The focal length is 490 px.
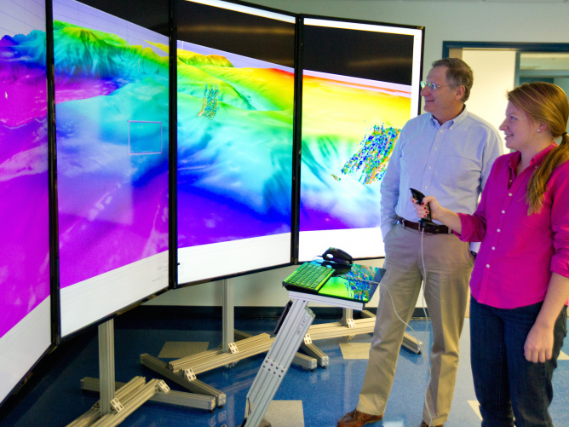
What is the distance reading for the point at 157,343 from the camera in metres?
3.23

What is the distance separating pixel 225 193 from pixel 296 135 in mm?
600

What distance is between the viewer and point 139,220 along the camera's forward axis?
2.12 metres

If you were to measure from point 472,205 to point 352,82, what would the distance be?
46.0 inches

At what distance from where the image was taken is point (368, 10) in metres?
3.58

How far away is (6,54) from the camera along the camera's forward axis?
122 centimetres

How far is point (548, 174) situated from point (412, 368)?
6.14ft

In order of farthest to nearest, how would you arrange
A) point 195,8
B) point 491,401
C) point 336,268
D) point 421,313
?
point 421,313 > point 195,8 > point 336,268 > point 491,401

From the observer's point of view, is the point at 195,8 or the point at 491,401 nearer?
the point at 491,401

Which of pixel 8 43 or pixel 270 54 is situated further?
pixel 270 54

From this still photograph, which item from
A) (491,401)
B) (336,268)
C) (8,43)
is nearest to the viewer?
(8,43)

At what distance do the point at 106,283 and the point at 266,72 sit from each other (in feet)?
4.56

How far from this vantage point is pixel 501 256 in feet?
4.82

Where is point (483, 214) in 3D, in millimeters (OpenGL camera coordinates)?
(681, -3, -1686)

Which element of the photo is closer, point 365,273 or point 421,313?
point 365,273

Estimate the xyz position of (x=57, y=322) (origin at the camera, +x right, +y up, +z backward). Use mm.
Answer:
(-753, -362, -1650)

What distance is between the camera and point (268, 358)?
1.76m

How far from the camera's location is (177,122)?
7.61ft

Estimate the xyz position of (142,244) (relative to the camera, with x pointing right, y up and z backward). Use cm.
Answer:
(-62, -13, -216)

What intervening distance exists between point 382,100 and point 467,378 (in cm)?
170

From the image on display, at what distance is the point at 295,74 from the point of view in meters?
2.82

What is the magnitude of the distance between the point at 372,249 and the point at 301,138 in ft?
2.87

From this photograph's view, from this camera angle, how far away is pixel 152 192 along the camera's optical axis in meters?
2.21
